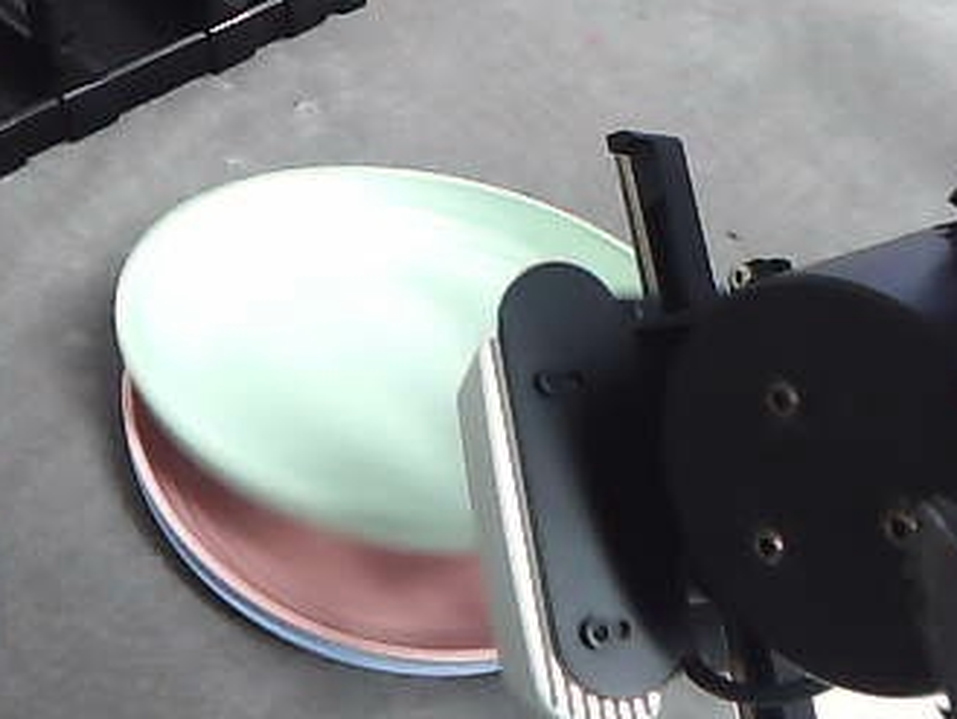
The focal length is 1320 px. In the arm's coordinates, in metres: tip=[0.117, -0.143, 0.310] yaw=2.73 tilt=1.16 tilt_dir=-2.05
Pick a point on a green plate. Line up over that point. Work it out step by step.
Green plate: at (333, 333)
Where the gripper would land: below the picture
Gap right in the picture ~ -0.005 m
Gap up in the picture ~ 0.251 m
Picture right, in the arm's axes = (cos(yaw), sin(yaw)) = (cos(2.73), sin(2.73)) = (-0.916, 0.400)
Picture up, in the arm's axes = (-sin(yaw), cos(yaw)) = (-0.400, -0.916)
Move = gap right * picture right + gap up * picture up = -0.005 * (-0.916, 0.400) + 0.251 * (-0.400, -0.916) = (-0.096, -0.232) m
New position = tip + move = (0.117, -0.143) + (-0.096, -0.232) = (0.021, -0.375) m
Length of the move = sqrt((-0.096)**2 + (-0.232)**2) = 0.251 m
Already lined up (within 0.02 m)? 0.251 >= 0.02, so no
